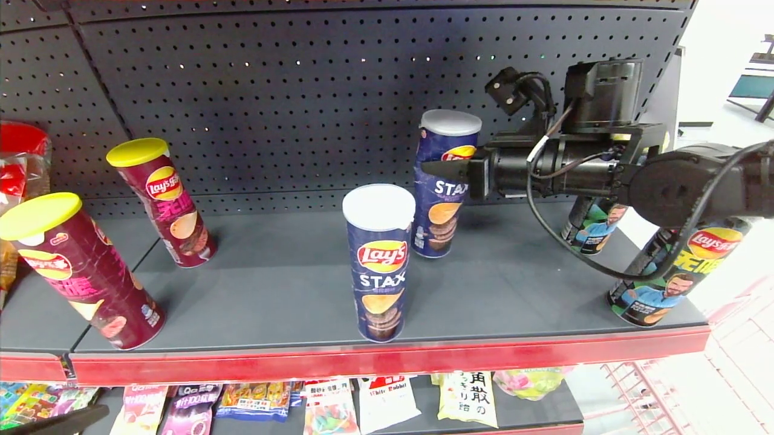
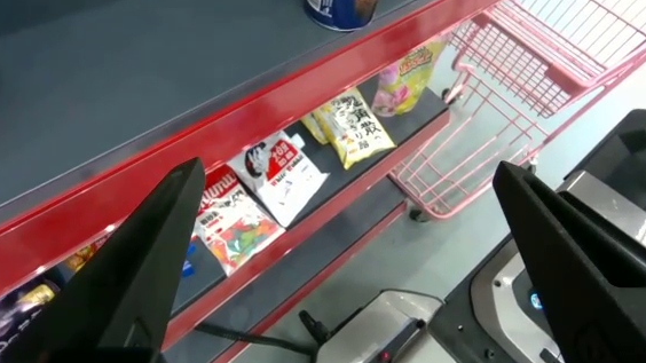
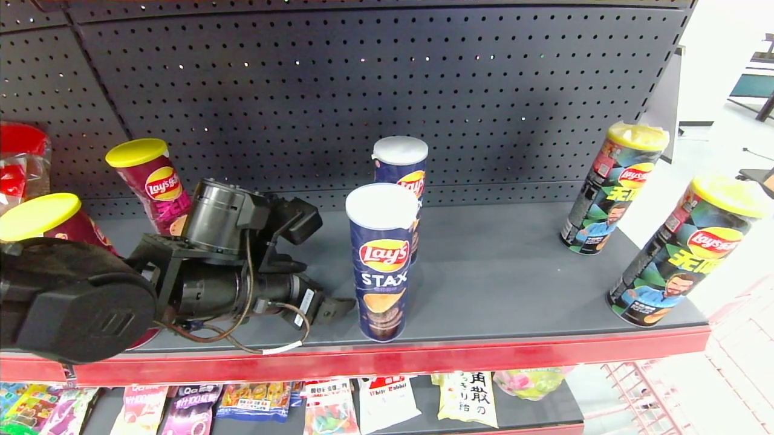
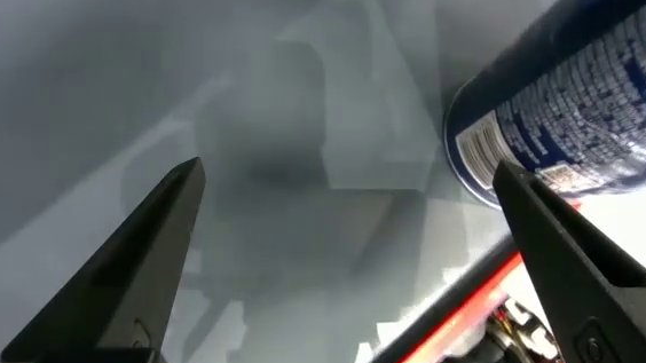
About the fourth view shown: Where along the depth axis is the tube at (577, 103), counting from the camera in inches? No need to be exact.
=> 4
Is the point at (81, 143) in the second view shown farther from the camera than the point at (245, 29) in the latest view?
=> Yes
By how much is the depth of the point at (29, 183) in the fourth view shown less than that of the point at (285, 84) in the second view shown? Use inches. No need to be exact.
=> 5
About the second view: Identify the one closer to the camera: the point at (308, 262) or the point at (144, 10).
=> point at (144, 10)
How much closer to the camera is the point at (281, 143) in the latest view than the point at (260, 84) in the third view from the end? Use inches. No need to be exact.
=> 5
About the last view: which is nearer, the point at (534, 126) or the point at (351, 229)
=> point at (534, 126)
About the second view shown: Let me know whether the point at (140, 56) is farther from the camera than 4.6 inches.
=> Yes
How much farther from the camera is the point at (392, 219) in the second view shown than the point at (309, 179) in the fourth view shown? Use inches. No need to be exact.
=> 42
